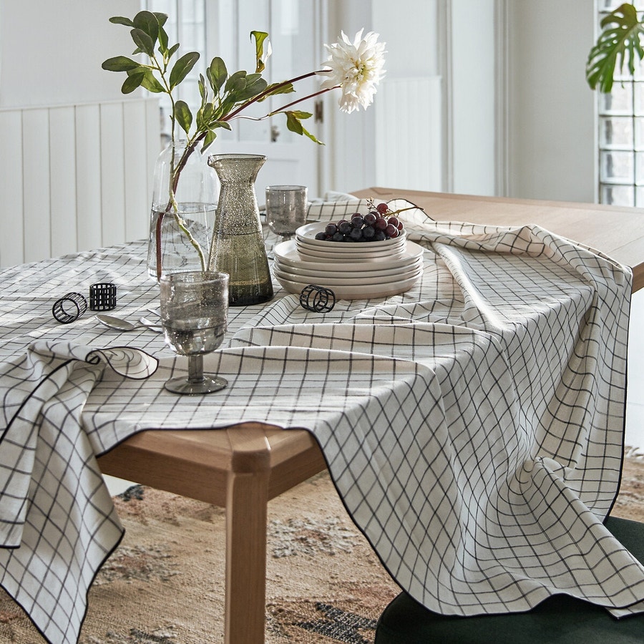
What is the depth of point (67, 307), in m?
2.258
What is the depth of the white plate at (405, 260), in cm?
236.9
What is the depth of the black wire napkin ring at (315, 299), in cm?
230.3
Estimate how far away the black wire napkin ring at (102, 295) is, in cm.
229.3
